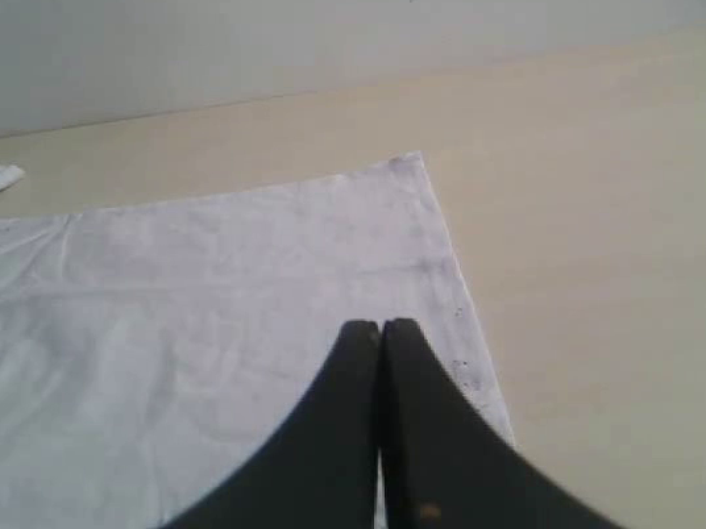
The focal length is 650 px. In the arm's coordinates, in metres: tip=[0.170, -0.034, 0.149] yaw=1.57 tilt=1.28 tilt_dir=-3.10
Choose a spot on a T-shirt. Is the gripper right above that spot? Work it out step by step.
T-shirt: pixel (195, 294)
Spot straight below the gripper: below the image
Gap right in the image ≈ -0.138 m
Gap up in the image ≈ 0.218 m
Image right, in the arm's axes = (cos(yaw), sin(yaw)) = (cos(1.57), sin(1.57)) = (0.001, 1.000)
Image up, in the arm's axes = (-sin(yaw), cos(yaw)) = (-1.000, 0.001)
Move = gap right × image right + gap up × image up = -0.138 × (0.001, 1.000) + 0.218 × (-1.000, 0.001) = (-0.218, -0.138) m
Goal = tip + move = (0.170, -0.034) + (-0.218, -0.138) = (-0.048, -0.172) m
Distance to move = √((-0.218)² + (-0.138)²) = 0.258 m
Lined up (within 0.02 m)? 0.258 ≥ 0.02, so no
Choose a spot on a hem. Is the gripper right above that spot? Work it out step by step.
Hem: pixel (439, 226)
Spot straight below the gripper: below the image
Gap right in the image ≈ 0.022 m
Gap up in the image ≈ 0.266 m
Image right, in the arm's axes = (cos(yaw), sin(yaw)) = (cos(1.57), sin(1.57)) = (0.001, 1.000)
Image up, in the arm's axes = (-sin(yaw), cos(yaw)) = (-1.000, 0.001)
Move = gap right × image right + gap up × image up = 0.022 × (0.001, 1.000) + 0.266 × (-1.000, 0.001) = (-0.266, 0.022) m
Goal = tip + move = (0.170, -0.034) + (-0.266, 0.022) = (-0.096, -0.012) m
Distance to move = √((-0.266)² + 0.022²) = 0.267 m
Lined up (within 0.02 m)? 0.267 ≥ 0.02, so no
